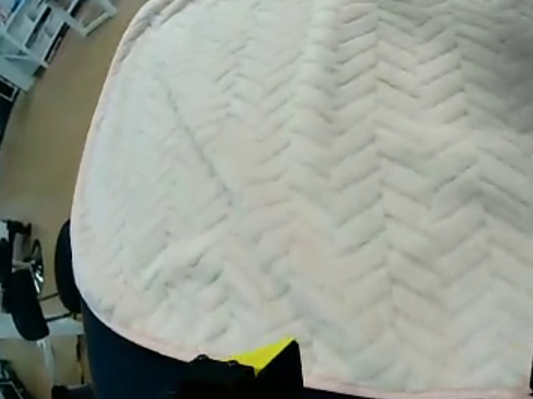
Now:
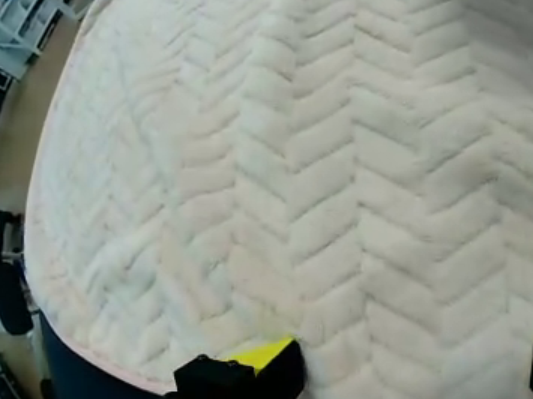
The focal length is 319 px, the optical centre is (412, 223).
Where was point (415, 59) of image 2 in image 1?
[423, 104]
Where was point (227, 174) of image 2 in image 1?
[283, 192]
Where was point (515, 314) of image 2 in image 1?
[500, 292]
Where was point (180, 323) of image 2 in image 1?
[243, 306]
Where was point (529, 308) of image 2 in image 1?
[508, 286]
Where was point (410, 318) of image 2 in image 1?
[423, 294]
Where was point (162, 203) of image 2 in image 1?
[226, 213]
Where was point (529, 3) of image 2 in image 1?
[511, 50]
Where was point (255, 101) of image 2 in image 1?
[302, 136]
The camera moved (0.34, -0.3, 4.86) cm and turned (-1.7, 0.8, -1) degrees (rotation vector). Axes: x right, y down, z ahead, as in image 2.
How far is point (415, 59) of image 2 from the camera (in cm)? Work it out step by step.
Same point in image 1: (423, 104)
Lens distortion: too large to triangulate
Depth ≈ 12.3 cm
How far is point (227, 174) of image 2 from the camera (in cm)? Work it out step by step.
Same point in image 1: (283, 192)
Lens distortion: too large to triangulate
Depth ≈ 11.4 cm
